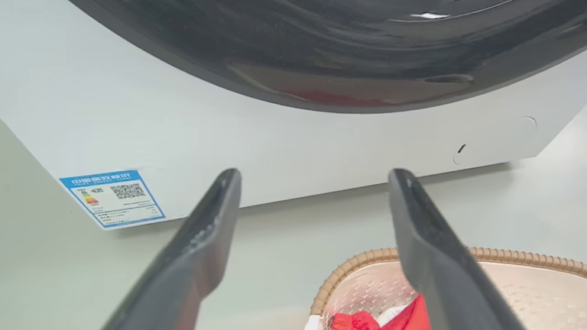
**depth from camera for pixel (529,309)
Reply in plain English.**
The camera is separated from pixel (529,309) by 376 millimetres.

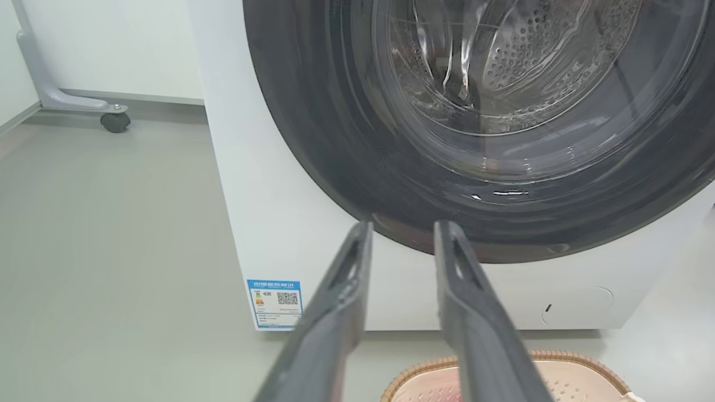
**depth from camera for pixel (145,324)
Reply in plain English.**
The camera is separated from pixel (145,324) by 611 millimetres.

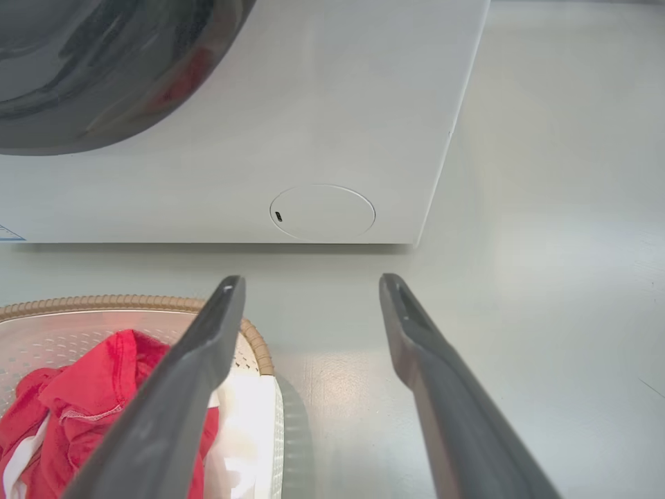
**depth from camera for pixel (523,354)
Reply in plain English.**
The camera is separated from pixel (523,354) by 354 millimetres.

